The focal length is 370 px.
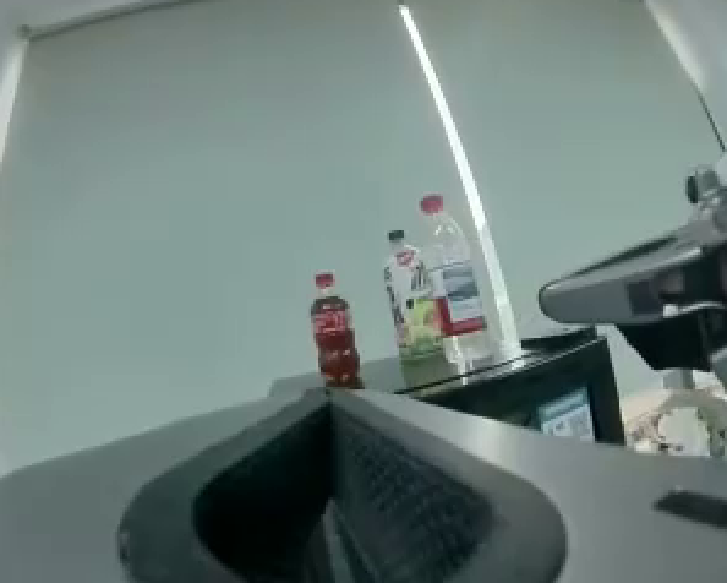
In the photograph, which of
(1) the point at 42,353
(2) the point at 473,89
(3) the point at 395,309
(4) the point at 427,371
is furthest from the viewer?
(2) the point at 473,89

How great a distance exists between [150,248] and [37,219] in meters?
0.480

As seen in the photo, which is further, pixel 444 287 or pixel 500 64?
pixel 500 64

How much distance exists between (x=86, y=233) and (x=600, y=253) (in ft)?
6.098

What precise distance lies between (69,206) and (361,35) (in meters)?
1.307

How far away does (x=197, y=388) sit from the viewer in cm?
107.2

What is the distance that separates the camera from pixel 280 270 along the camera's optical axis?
113.7 cm

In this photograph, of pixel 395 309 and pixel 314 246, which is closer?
pixel 395 309

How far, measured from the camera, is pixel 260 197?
45.10 inches

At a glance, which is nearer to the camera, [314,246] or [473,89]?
[314,246]

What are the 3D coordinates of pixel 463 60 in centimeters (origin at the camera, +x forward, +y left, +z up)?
(131.4, -43.9, 92.6)

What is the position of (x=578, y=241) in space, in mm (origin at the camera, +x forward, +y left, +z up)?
(1303, -808, 159)

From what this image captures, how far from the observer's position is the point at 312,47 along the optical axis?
4.015 feet

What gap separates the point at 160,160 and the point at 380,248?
0.818 meters

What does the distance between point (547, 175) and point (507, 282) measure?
0.462m

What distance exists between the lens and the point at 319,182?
1.180 m

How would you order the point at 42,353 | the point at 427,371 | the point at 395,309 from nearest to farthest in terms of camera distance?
the point at 427,371 < the point at 395,309 < the point at 42,353

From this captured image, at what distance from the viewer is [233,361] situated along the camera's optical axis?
1.094 m

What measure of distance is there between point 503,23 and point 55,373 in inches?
89.44

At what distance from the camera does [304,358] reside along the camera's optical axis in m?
1.127

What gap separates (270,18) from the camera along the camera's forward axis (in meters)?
1.212

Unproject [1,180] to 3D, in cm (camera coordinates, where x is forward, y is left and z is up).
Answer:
(98.6, 138.4, 35.7)

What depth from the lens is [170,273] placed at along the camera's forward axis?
42.61 inches
